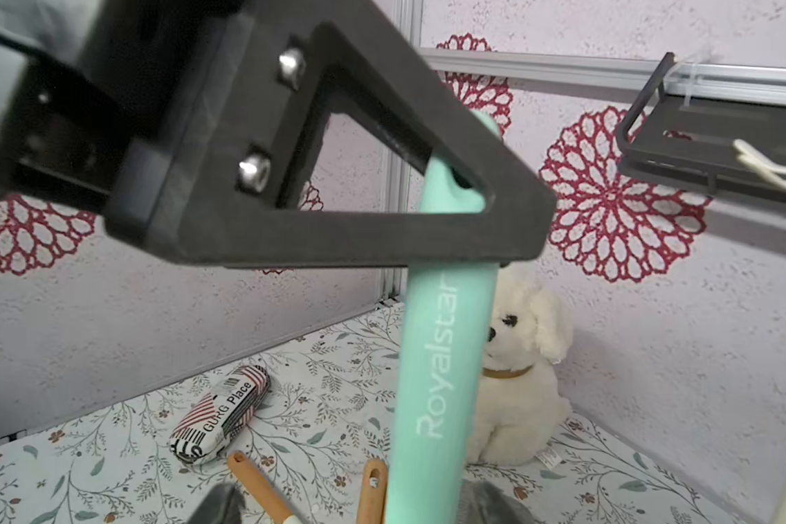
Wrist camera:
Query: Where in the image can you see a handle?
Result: (x=433, y=386)
